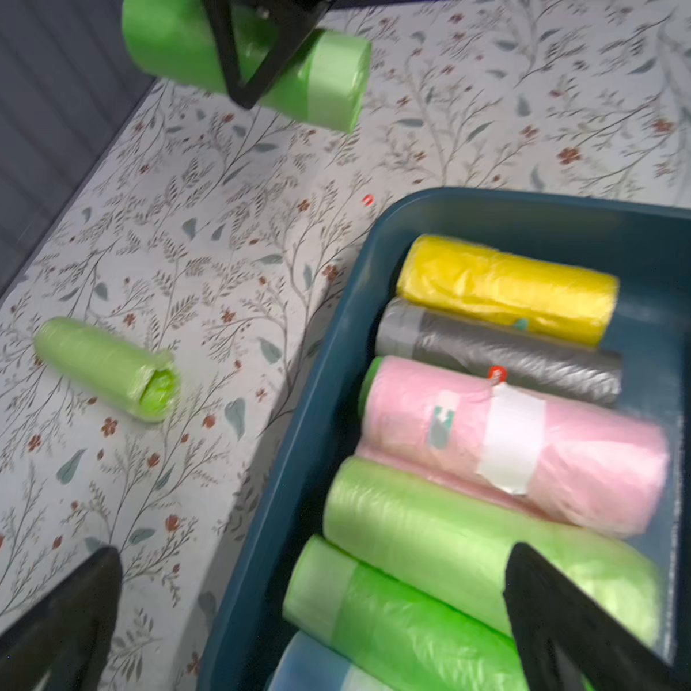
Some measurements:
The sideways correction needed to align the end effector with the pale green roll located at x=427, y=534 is 0.05 m right.
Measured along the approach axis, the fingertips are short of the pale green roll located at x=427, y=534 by 0.06 m.
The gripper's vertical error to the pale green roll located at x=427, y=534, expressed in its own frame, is 0.06 m down.
